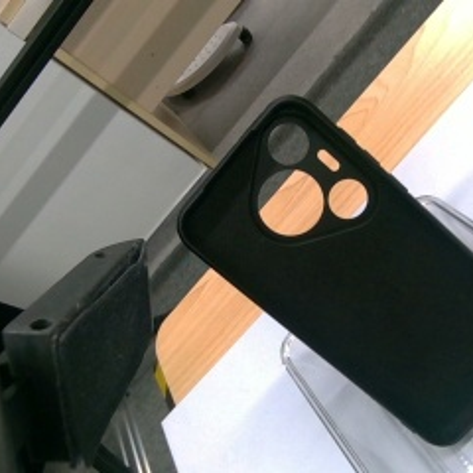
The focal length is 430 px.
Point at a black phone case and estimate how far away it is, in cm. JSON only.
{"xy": [371, 284], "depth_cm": 19.1}
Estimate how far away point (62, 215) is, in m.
1.246
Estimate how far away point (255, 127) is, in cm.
17.7
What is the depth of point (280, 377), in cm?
28.5
